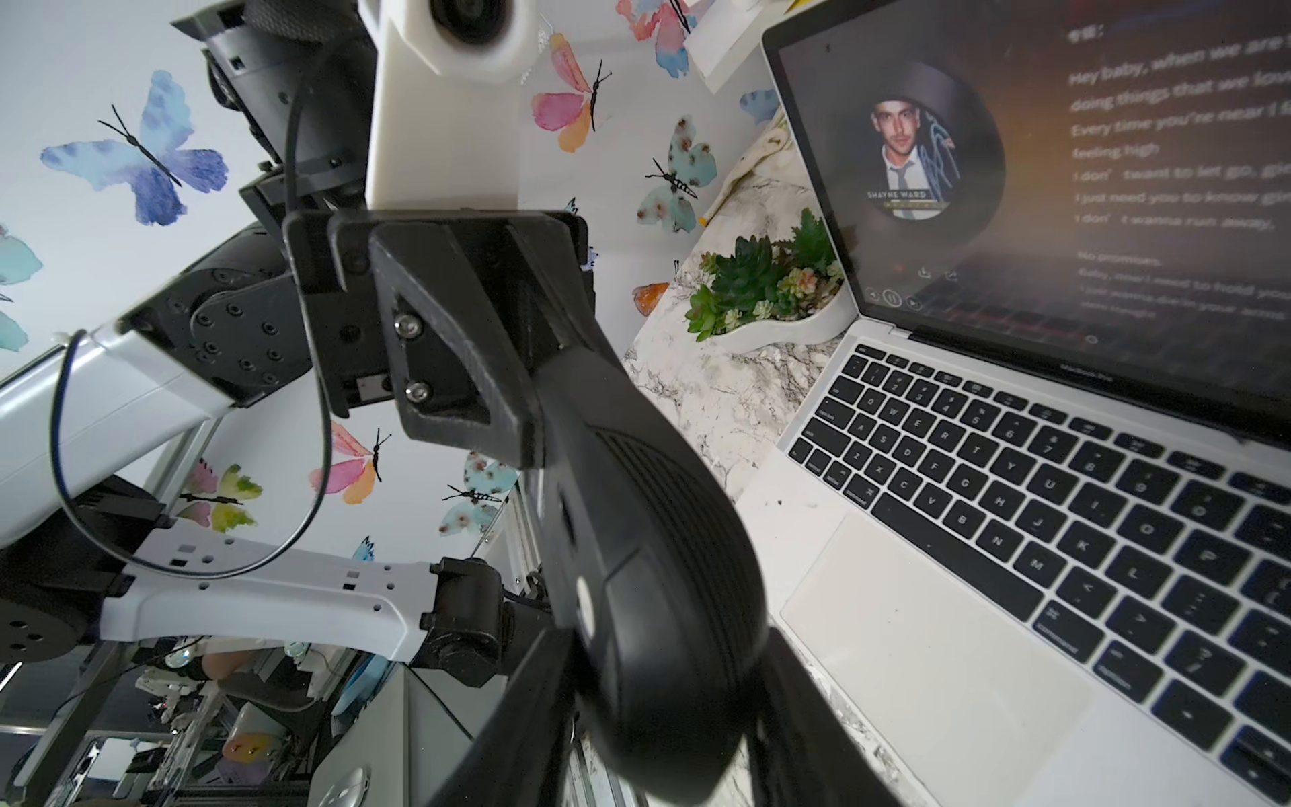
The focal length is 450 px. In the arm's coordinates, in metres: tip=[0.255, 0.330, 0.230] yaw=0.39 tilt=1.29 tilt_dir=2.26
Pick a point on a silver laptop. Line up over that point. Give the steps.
Silver laptop: at (1015, 506)
Spot straight below the gripper: (986, 748)
Offset right in the image ≈ 0.056 m
Offset up in the image ≈ 0.096 m
Image right, in the arm's axes = (cos(yaw), sin(yaw)) = (cos(0.39), sin(0.39)) = (0.925, 0.380)
Image up, in the arm's axes = (-sin(yaw), cos(yaw)) = (-0.380, 0.925)
Move = offset right × image right + offset up × image up = 0.056 × (0.925, 0.380) + 0.096 × (-0.380, 0.925) = (0.015, 0.110) m
Goal = tip + move = (0.255, 0.330) + (0.015, 0.110) = (0.270, 0.440) m
Length of the move = √(0.015² + 0.110²) = 0.111 m
Lined up already (within 0.02 m)? 0.111 ≥ 0.02, so no
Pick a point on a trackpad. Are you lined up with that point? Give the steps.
Trackpad: at (975, 699)
Spot straight below the gripper: (986, 748)
Offset right in the image ≈ 0.003 m
Offset up in the image ≈ 0.018 m
Image right, in the arm's axes = (cos(yaw), sin(yaw)) = (cos(0.39), sin(0.39)) = (0.925, 0.380)
Image up, in the arm's axes = (-sin(yaw), cos(yaw)) = (-0.380, 0.925)
Move = offset right × image right + offset up × image up = 0.003 × (0.925, 0.380) + 0.018 × (-0.380, 0.925) = (-0.004, 0.018) m
Goal = tip + move = (0.255, 0.330) + (-0.004, 0.018) = (0.251, 0.348) m
Length of the move = √((-0.004)² + 0.018²) = 0.018 m
Lined up (within 0.02 m)? 0.018 < 0.02, so yes
